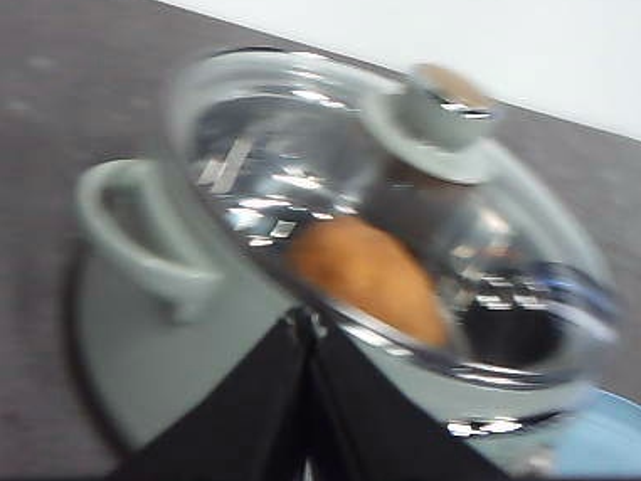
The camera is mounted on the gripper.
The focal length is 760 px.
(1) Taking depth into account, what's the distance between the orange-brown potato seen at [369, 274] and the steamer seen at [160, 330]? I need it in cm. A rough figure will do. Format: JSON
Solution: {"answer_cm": 11}
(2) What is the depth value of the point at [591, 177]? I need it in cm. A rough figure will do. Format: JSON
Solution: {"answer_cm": 93}
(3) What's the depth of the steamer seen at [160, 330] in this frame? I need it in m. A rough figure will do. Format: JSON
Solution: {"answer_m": 0.30}
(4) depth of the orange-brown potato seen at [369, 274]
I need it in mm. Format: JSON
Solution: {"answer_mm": 362}
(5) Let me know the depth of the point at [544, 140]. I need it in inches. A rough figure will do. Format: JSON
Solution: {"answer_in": 38}
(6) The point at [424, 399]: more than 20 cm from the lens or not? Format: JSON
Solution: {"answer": true}
